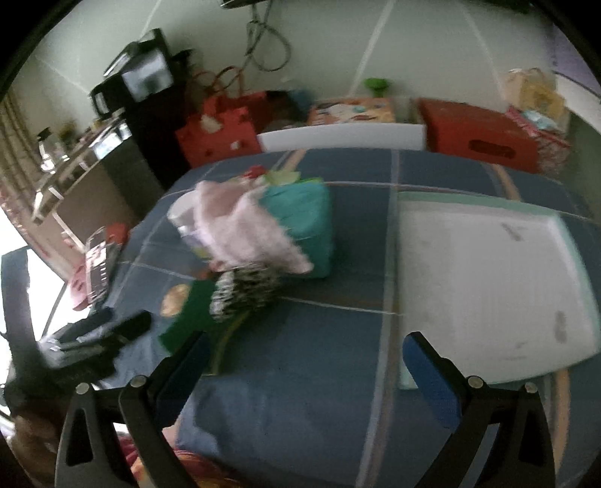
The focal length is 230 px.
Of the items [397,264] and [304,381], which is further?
[397,264]

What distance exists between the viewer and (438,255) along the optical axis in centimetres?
23.6

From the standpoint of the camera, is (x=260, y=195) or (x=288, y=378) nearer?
(x=288, y=378)

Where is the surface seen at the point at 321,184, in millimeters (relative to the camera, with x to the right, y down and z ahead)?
(19, -84, 231)

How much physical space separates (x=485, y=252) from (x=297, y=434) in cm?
28.7

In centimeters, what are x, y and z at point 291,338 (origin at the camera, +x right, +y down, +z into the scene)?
(-1.3, 7.3, 22.4)

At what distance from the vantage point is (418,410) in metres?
0.15

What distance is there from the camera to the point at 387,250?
0.26 meters

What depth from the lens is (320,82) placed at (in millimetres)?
602

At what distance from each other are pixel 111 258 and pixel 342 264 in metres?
0.50

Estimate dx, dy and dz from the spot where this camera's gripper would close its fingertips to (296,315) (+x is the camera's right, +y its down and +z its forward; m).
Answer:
(-0.009, 0.016, 0.109)

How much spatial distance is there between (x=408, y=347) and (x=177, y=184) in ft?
2.15

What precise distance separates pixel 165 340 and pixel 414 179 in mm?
420

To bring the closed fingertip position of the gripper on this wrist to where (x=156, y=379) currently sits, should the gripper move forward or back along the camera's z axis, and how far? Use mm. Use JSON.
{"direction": "back", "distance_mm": 68}

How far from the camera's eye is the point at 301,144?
513mm

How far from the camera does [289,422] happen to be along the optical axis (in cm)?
17.1

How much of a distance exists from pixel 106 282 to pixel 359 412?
1.602 feet

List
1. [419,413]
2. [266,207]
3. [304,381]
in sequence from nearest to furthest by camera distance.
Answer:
[419,413] < [304,381] < [266,207]

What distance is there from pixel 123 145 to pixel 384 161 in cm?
83.3

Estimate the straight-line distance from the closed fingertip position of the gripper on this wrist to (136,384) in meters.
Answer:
0.09

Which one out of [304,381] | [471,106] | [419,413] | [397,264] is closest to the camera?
[419,413]

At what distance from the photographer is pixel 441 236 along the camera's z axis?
0.25 m

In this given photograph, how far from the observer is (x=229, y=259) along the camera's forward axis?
225 millimetres

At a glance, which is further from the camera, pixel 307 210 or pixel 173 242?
pixel 173 242

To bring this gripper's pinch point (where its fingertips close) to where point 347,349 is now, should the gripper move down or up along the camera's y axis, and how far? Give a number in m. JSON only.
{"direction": "down", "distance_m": 0.043}

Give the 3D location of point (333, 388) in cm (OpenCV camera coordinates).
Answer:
(2.7, 11.0, 18.4)

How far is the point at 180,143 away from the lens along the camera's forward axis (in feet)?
1.94
